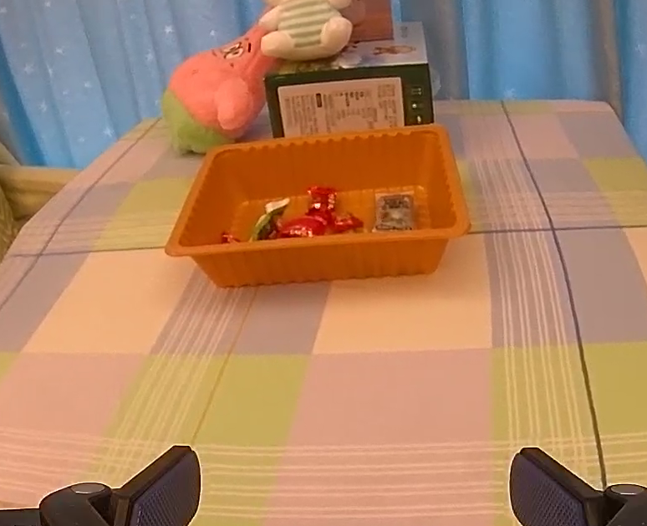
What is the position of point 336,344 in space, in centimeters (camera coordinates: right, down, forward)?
(1.1, 6.8, 51.8)

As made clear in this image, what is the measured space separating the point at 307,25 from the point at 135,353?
44.7 centimetres

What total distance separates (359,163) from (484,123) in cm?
26.9

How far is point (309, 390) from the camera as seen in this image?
0.475 metres

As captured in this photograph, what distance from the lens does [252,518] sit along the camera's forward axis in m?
0.382

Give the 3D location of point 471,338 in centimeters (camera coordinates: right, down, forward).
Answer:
(12.0, 6.1, 50.0)

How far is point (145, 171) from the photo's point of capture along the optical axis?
87.1 centimetres

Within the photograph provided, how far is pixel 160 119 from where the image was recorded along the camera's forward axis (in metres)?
1.076

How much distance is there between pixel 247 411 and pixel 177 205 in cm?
37.5

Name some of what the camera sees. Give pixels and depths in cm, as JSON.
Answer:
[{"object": "blue-grey packet", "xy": [395, 212], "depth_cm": 62.8}, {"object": "orange tray", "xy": [324, 261], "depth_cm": 56.7}]

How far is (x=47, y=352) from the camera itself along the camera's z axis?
0.558 meters

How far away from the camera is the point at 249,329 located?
0.548m

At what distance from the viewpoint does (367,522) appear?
14.50 inches

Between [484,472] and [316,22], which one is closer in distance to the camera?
[484,472]

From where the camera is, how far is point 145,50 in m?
1.283

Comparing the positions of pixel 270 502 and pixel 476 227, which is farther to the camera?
pixel 476 227

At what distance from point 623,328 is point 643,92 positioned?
623 mm

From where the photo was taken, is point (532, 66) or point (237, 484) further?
point (532, 66)
